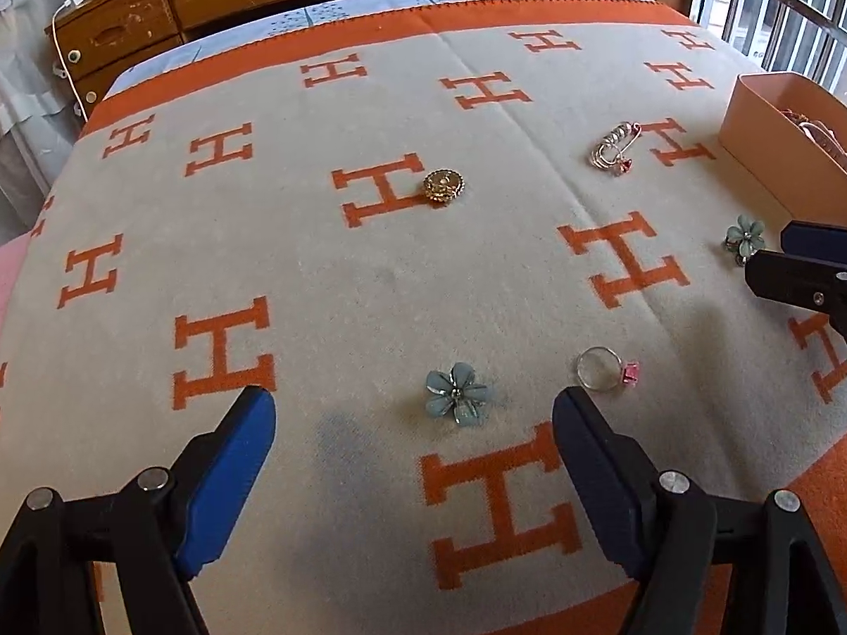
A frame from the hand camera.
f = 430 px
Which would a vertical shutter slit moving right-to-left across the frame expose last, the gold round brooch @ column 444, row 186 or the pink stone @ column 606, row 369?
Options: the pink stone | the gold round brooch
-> the gold round brooch
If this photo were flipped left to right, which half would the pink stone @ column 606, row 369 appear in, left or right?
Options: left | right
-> left
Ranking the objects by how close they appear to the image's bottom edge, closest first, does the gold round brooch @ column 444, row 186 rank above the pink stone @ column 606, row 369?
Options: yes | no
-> no
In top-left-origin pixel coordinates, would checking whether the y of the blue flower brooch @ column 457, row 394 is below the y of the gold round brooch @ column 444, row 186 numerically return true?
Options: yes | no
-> no
